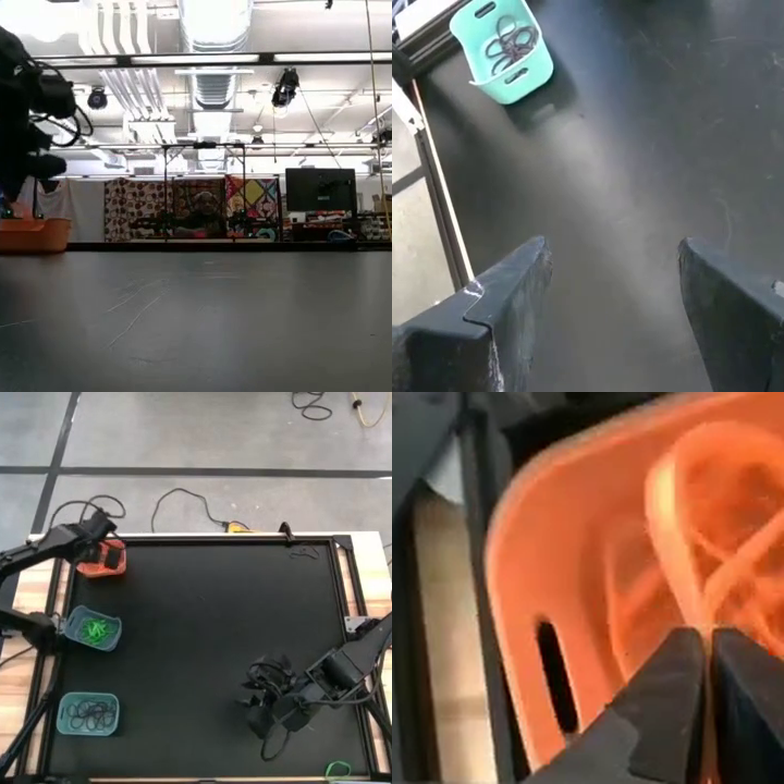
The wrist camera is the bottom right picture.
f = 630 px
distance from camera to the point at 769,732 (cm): 7.0
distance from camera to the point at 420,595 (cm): 24.2
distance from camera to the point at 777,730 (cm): 6.9
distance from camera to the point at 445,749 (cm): 23.5
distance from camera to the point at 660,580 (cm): 18.0
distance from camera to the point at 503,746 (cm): 21.3
